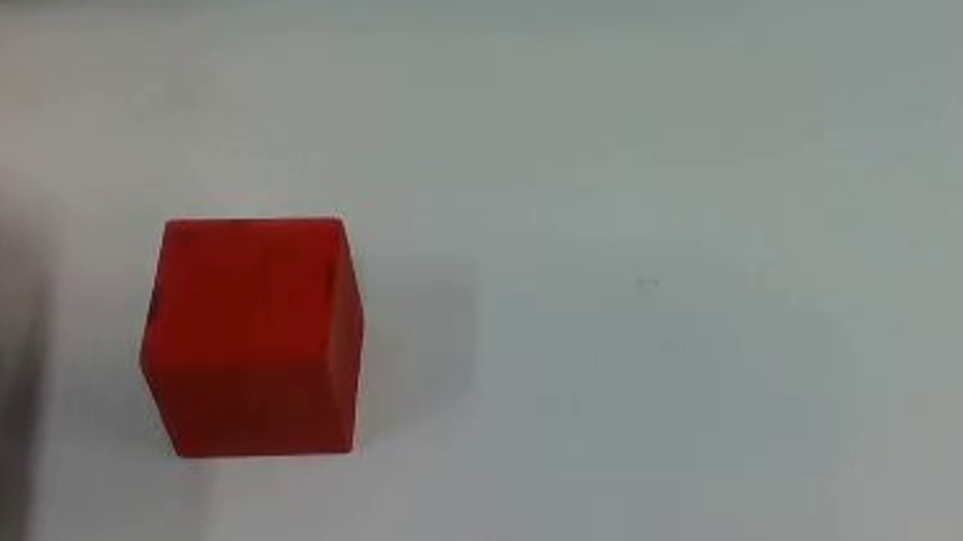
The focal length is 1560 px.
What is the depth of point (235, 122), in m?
0.53
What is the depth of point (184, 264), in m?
0.42
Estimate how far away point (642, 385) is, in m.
0.46
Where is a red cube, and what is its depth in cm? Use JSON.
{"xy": [256, 333], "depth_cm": 40.7}
